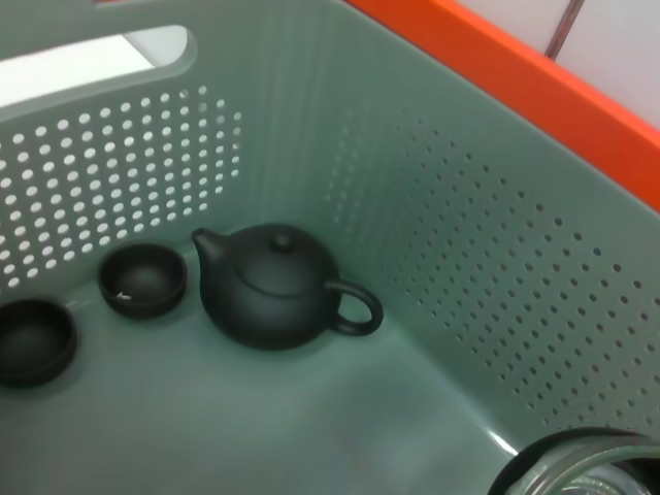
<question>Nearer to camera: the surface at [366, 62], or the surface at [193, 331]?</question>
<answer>surface at [366, 62]</answer>
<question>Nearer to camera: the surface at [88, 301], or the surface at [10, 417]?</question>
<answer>surface at [10, 417]</answer>
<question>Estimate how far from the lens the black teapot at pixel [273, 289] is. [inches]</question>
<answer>13.0</answer>
